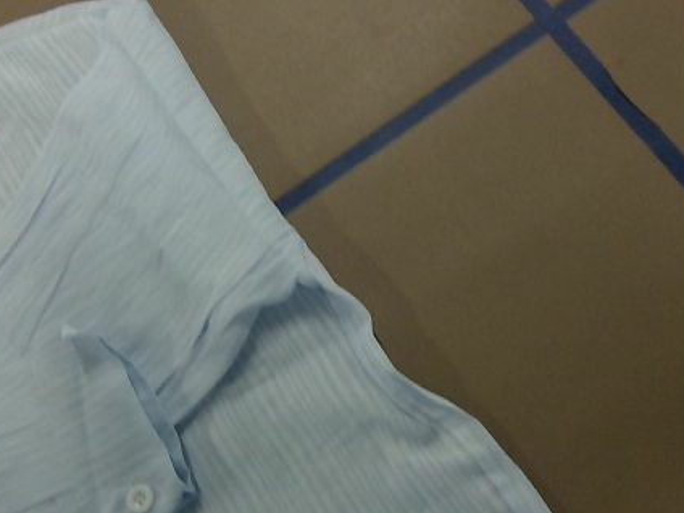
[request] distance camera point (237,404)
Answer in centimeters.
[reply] I'd estimate 34.3 centimeters.
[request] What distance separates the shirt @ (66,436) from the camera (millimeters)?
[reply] It's roughly 354 millimeters from the lens.
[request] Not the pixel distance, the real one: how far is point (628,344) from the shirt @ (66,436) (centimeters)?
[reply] 25.9 centimeters or so.
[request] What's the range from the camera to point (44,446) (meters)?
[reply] Approximately 0.354 meters.
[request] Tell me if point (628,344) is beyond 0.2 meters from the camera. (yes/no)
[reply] Yes
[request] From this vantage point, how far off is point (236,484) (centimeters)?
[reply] Roughly 33.5 centimeters from the viewpoint.
